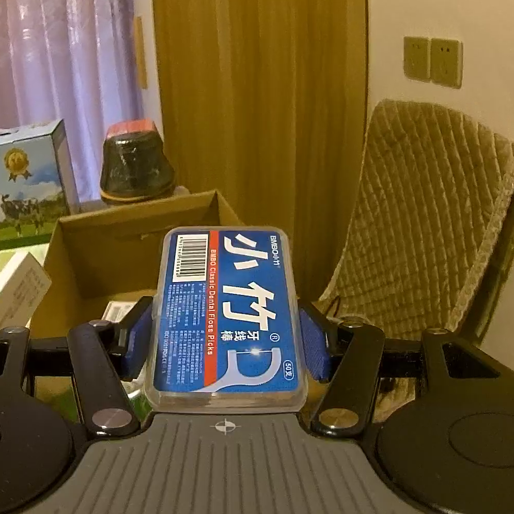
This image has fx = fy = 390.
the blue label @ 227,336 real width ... 4.2cm
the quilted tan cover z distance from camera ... 60.9cm
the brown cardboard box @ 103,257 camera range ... 48.1cm
